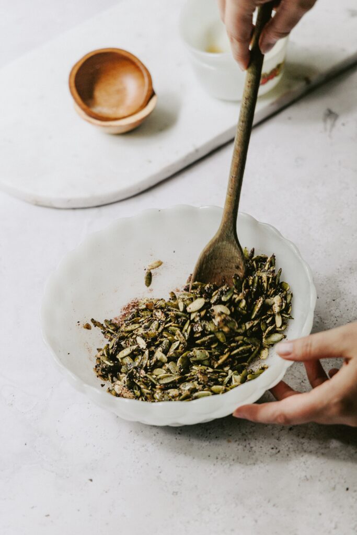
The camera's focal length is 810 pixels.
1. Not the length, the width: how wide is the small wooden bowl at (x=112, y=90)?
7.7 centimeters
2. Does a 10 centimeters opening suffice to grasp the white scalloped bowl at (x=125, y=281) across its width?
nope
3. What's the spatial distance between the white scalloped bowl at (x=125, y=281) and the wooden spoon at (x=227, y=237)?
9.7 centimeters
4. Tell me which of the wooden spoon at (x=227, y=237) and the small wooden bowl at (x=112, y=90) sits nearer to the lens.
the wooden spoon
